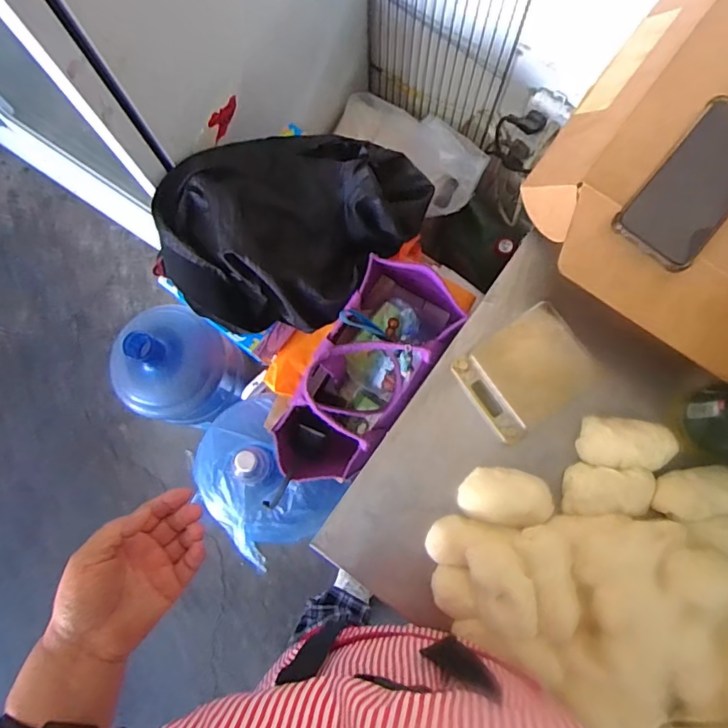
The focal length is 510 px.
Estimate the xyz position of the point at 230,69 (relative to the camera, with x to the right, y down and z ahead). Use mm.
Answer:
(-194, -427, 742)

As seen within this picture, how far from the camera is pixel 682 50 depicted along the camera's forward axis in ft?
1.655

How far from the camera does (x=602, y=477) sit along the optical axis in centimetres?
49.4

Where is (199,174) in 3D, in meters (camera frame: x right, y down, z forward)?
(-0.233, -0.269, 0.723)

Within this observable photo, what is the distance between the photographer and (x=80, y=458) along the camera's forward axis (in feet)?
4.375

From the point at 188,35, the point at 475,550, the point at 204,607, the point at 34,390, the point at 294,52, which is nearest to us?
the point at 475,550

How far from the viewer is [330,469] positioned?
0.820 metres

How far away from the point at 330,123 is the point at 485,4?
0.407 m

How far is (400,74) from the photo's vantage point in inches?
43.81

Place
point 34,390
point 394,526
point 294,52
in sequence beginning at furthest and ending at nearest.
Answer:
point 34,390, point 294,52, point 394,526

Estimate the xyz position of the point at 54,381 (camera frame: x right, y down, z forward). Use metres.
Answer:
(-0.862, 0.049, 1.410)

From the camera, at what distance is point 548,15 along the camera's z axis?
29.95 inches

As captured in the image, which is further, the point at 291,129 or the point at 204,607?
the point at 204,607

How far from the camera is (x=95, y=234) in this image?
1.458 meters

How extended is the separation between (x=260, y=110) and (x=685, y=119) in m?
0.634

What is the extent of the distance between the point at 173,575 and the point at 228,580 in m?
0.902

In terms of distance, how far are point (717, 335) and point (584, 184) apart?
0.188m

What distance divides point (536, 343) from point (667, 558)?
231 mm

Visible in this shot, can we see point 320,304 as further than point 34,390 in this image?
No

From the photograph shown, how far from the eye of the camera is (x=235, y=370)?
1152mm

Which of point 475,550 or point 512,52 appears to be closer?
point 475,550

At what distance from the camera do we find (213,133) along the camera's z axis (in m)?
0.790

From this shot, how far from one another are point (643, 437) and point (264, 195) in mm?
552
